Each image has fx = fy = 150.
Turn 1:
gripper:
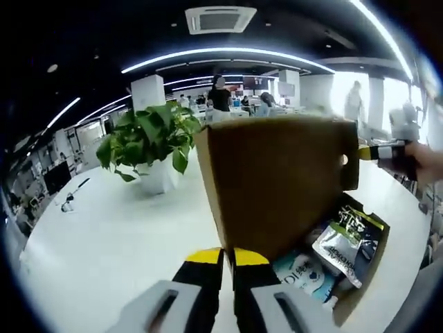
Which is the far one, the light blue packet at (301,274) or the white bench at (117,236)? the white bench
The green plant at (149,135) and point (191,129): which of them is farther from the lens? point (191,129)
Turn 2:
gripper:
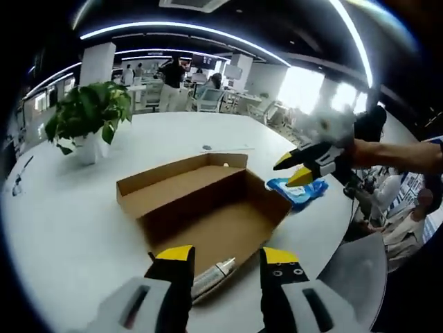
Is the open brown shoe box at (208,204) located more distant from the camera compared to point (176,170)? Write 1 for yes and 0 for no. 0
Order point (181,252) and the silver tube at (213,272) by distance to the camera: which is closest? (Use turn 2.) point (181,252)
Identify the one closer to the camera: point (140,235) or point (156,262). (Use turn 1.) point (156,262)
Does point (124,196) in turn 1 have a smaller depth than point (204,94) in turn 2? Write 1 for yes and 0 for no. 1
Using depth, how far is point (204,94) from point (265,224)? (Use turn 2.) 247.0 cm
